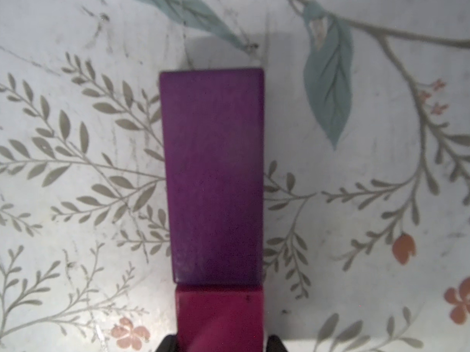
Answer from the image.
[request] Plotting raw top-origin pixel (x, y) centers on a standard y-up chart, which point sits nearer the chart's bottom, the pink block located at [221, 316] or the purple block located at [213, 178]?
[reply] The purple block
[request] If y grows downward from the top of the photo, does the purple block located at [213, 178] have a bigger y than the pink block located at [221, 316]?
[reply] No
